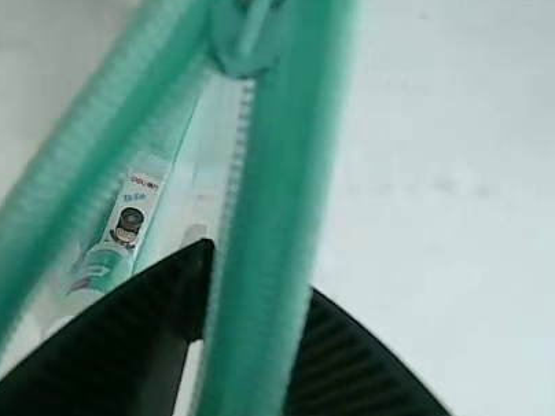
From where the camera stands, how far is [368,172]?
318 millimetres

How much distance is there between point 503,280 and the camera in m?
0.377

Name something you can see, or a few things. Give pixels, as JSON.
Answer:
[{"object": "mint-green zip", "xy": [70, 191]}, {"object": "mint slider", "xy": [256, 25]}, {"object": "teal-marked pen", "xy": [117, 246]}]

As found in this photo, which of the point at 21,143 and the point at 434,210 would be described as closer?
the point at 21,143

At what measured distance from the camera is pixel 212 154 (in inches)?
11.19

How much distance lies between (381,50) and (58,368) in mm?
253

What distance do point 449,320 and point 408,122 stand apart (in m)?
0.118

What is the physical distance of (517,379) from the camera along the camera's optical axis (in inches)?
15.67

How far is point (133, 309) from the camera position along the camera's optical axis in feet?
0.363

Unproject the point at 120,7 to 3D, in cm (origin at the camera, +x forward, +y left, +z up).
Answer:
(24.6, 6.4, 8.2)

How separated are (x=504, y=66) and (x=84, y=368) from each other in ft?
1.034

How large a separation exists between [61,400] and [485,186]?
0.309 m

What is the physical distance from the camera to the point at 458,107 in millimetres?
337

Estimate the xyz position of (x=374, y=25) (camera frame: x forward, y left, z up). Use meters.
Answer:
(0.304, -0.048, 0.091)

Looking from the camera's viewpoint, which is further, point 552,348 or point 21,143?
point 552,348

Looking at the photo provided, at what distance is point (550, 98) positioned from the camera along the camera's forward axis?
0.369 m

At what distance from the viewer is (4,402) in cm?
8.6

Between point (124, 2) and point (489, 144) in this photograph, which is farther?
point (489, 144)
